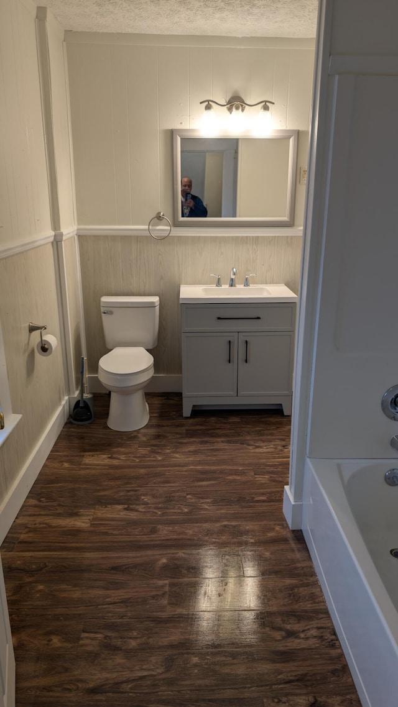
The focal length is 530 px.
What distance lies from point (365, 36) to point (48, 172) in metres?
1.93

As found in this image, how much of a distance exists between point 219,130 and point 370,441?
7.60 ft

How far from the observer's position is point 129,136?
11.5ft

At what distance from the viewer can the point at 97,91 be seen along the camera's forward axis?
11.2 ft

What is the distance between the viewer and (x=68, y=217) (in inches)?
135

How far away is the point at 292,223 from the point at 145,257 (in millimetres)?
1060

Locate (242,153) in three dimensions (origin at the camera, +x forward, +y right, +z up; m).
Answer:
(3.53, 0.29, 1.34)

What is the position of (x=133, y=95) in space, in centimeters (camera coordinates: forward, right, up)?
(343, -43, 167)

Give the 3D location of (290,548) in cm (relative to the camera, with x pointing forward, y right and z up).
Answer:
(228, 39, -84)

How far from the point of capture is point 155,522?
2457 millimetres

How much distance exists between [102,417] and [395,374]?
81.3 inches

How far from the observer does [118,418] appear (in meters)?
3.38

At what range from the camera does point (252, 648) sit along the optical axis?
5.87ft

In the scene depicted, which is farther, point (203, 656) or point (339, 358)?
point (339, 358)

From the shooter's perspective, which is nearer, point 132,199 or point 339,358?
point 339,358

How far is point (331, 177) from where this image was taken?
1.93 meters

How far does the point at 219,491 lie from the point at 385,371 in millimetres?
1073

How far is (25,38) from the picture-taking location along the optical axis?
2.69m

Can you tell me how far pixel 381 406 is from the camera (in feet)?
7.16

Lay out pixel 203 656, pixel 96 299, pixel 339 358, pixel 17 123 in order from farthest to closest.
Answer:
pixel 96 299 → pixel 17 123 → pixel 339 358 → pixel 203 656

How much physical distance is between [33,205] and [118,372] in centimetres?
105

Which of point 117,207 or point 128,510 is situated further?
point 117,207

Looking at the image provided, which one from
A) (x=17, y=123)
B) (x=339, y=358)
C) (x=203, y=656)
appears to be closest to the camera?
(x=203, y=656)
